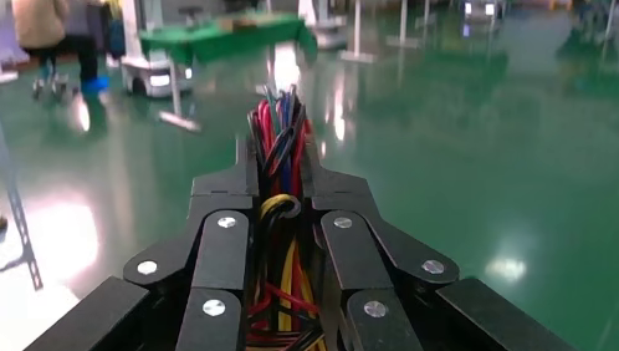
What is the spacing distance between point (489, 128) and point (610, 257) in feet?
4.951

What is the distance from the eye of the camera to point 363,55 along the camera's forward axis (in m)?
5.929

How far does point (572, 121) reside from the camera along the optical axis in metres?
3.894

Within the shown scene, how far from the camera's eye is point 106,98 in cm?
462.4

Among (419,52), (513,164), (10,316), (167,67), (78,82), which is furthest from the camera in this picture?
(419,52)

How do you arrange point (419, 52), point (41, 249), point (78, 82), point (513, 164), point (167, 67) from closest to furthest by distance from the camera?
point (41, 249) → point (513, 164) → point (167, 67) → point (78, 82) → point (419, 52)

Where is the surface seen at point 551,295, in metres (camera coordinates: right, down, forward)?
(0.914, 0.456, 2.229)

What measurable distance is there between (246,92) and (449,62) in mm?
2106

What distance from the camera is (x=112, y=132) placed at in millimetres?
3809

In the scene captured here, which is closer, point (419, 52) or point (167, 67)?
point (167, 67)

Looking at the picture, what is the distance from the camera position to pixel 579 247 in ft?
8.268

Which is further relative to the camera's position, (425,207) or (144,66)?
(144,66)

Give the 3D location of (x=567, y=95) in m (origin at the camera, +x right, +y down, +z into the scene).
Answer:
(1.965, -0.626, 4.414)

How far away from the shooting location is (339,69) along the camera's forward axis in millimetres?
5462

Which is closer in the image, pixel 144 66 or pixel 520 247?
pixel 520 247

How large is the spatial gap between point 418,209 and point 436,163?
1.910 ft

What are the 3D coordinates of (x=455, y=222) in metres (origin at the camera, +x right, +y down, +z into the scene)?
(0.687, 0.220, 2.723)

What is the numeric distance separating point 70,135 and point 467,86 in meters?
3.257

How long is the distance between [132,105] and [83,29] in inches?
58.84

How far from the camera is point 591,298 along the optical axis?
220.9 centimetres

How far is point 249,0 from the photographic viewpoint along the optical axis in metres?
7.163

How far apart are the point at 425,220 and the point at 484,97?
6.752 feet

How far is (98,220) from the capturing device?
2.643 meters
